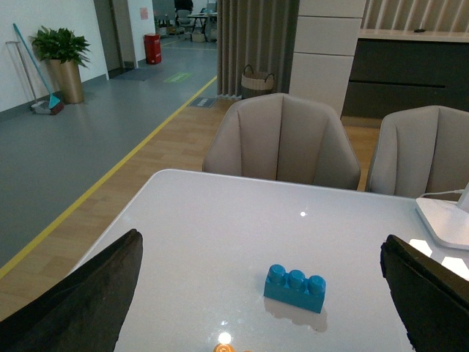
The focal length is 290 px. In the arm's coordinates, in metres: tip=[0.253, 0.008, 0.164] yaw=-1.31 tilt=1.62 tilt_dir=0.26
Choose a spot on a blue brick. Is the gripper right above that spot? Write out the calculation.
Blue brick: at (294, 288)
Where the gripper would land: below the picture
Gap right in the picture ≈ 0.093 m
Gap up in the picture ≈ 0.245 m
Picture right, in the arm's axes = (cos(yaw), sin(yaw)) = (cos(-1.31), sin(-1.31)) = (0.258, -0.966)
Picture up, in the arm's axes = (-sin(yaw), cos(yaw)) = (0.966, 0.258)
Move = gap right × picture right + gap up × picture up = 0.093 × (0.258, -0.966) + 0.245 × (0.966, 0.258) = (0.261, -0.027) m
Goal = tip + move = (0.253, 0.008) + (0.261, -0.027) = (0.514, -0.019) m
Length of the move = √(0.261² + (-0.027)²) = 0.262 m
Lined up (within 0.02 m)? 0.262 ≥ 0.02, so no
